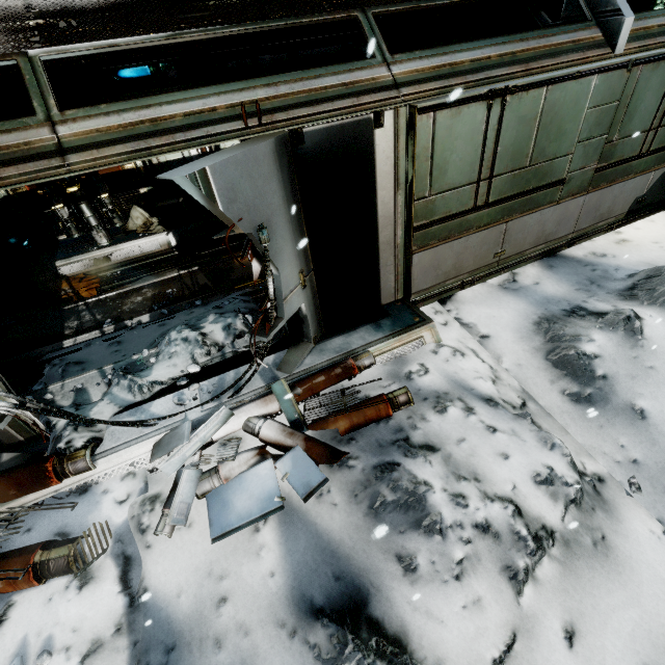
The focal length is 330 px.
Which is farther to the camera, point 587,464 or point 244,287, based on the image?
point 244,287

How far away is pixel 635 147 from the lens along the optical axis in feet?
18.6

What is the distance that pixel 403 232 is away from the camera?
15.8 feet

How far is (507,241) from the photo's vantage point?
18.5ft

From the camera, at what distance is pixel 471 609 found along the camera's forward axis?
2619 mm

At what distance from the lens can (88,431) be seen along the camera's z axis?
405 cm

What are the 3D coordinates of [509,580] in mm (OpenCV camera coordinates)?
(1454, 2034, 2729)

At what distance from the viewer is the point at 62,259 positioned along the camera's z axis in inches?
344

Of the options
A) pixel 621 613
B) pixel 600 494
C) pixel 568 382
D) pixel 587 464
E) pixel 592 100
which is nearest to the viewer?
pixel 621 613

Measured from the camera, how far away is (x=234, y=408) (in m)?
4.26

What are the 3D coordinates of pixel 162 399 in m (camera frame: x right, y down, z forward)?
(-2.28, 0.90, 4.46)

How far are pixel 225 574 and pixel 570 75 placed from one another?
23.4ft

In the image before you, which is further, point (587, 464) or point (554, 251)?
point (554, 251)

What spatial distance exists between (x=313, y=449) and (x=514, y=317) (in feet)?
12.5

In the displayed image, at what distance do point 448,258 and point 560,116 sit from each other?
2.37 m

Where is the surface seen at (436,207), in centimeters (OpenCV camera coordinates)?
(146, -175, 464)

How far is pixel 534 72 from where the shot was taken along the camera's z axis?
14.6ft

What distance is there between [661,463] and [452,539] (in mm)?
2822

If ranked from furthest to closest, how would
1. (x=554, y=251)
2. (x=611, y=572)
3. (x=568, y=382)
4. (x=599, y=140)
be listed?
1. (x=554, y=251)
2. (x=599, y=140)
3. (x=568, y=382)
4. (x=611, y=572)

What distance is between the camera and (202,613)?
2.97 metres

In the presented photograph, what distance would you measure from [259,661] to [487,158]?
5.99 meters

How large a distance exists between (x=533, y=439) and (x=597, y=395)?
1604 mm

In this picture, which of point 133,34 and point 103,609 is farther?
point 133,34
